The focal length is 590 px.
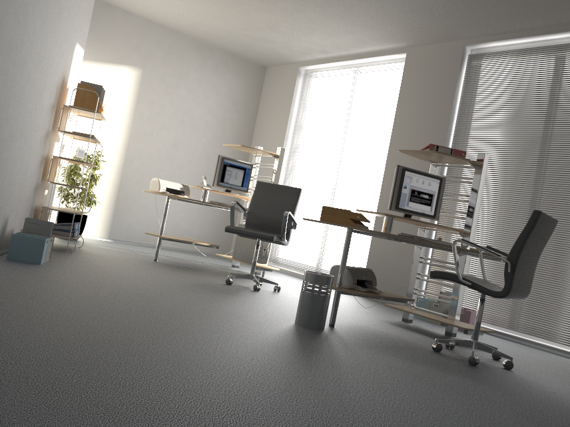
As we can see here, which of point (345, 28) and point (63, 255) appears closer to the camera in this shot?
point (63, 255)

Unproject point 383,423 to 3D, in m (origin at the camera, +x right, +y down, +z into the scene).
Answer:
(0.37, 0.78, 2.19)

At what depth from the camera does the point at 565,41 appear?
5.59m

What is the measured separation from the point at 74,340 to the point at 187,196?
4.27 meters

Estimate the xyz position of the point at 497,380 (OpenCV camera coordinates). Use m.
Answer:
(1.23, 0.97, 3.41)

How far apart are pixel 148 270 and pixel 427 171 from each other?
3.14 meters

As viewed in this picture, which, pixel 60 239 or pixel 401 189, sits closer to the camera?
pixel 401 189

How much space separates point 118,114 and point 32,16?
353 centimetres

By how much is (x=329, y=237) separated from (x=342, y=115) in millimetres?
1674

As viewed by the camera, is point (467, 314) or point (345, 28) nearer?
point (467, 314)

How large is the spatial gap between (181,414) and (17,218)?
3.75 meters

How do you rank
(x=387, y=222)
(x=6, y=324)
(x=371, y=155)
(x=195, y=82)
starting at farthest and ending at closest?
(x=195, y=82) > (x=371, y=155) > (x=387, y=222) > (x=6, y=324)

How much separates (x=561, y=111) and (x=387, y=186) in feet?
6.79

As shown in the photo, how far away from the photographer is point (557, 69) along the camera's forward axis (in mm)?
5532

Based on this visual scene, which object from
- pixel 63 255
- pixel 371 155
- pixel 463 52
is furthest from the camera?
pixel 371 155

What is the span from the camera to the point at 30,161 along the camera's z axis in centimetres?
509

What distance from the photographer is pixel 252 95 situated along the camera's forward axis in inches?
355

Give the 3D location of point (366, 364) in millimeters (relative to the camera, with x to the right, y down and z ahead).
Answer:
(440, 812, 3181)

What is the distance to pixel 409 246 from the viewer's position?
646 cm

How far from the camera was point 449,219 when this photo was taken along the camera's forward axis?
20.3 feet

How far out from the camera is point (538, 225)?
3717mm

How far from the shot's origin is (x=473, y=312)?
5.49 meters

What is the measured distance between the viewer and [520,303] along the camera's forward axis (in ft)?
17.9
